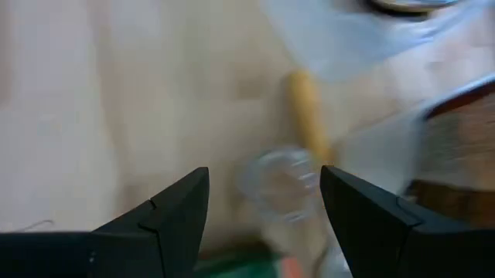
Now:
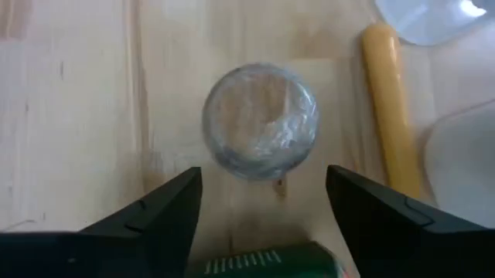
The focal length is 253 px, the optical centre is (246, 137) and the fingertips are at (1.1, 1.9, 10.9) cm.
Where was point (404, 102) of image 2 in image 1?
[322, 126]
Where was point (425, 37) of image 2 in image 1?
[334, 76]
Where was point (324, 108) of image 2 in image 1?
[261, 135]
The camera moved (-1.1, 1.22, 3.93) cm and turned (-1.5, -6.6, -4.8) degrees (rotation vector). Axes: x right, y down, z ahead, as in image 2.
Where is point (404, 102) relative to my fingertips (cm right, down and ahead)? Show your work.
Match in image 1: (322, 126)
Lens distortion: small
Corrected for the turn = (322, 126) rotated by (1.5, 6.6, 4.8) degrees = (356, 127)
Shift in x = 356 - 404 = -48 px
Pixels from centre = 356 - 246 = 110 px
Depth = (focal length * move right - pixels from centre * move ahead) / shift = (253 * (-1.1) - 110 * 3.93) / (-48) = (-278.3 - 432.3) / (-48) = -710.6 / (-48) = 14.8 cm
Right of the camera: about 9.4 cm
Down from the camera: about -2.1 cm
Offset = (right, down, depth) - fingertips = (9.4, -2.1, 14.8) - (1.1, 1.9, 10.9) = (8.3, -4.0, 3.9) cm
Is that point where the fingertips would close? no
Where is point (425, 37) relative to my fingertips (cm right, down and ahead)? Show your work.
Match in image 1: (334, 76)
Lens distortion: small
Corrected for the turn = (334, 76) rotated by (1.5, 6.6, 4.8) degrees = (374, 75)
Shift in x = 374 - 425 = -51 px
Pixels from centre = 374 - 246 = 128 px
Depth = (focal length * move right - pixels from centre * move ahead) / shift = (253 * (-1.1) - 128 * 3.93) / (-51) = (-278.3 - 503.04) / (-51) = -781.34 / (-51) = 15.3 cm
Right of the camera: about 11.0 cm
Down from the camera: about -6.2 cm
Offset = (right, down, depth) - fingertips = (11.0, -6.2, 15.3) - (1.1, 1.9, 10.9) = (9.9, -8.1, 4.4) cm
Is that point where the fingertips would close? no
